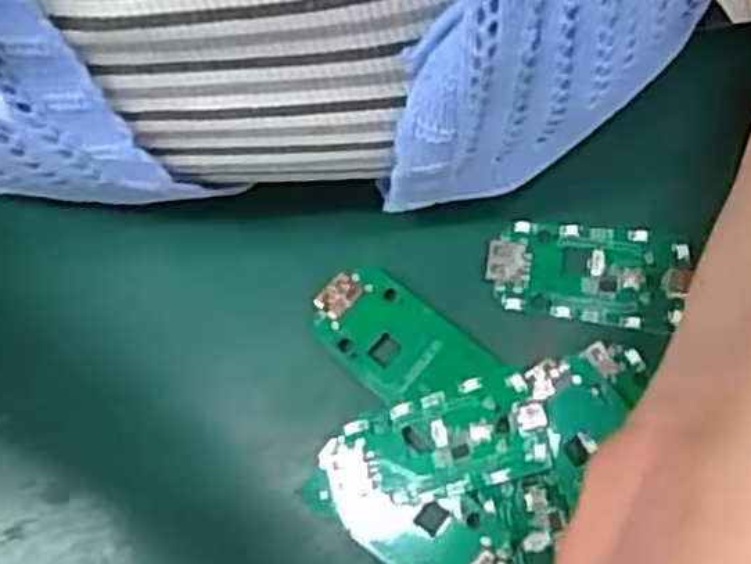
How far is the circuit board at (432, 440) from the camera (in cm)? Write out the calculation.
Edge pixels: (305, 485), (514, 415)
Physical size ~ 6.5 cm
Size in the image = sqrt((514 - 305)**2 + (485 - 415)**2) = 220 px
Focal length ~ 970 px
Distance = focal length * physical size / size in the image = 970 * 6.5 / 220 = 28.7 cm
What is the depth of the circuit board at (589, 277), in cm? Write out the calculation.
Edge pixels: (485, 257), (690, 285)
Physical size ~ 6.5 cm
Size in the image = sqrt((690 - 485)**2 + (285 - 257)**2) = 207 px
Distance = focal length * physical size / size in the image = 970 * 6.5 / 207 = 30.5 cm
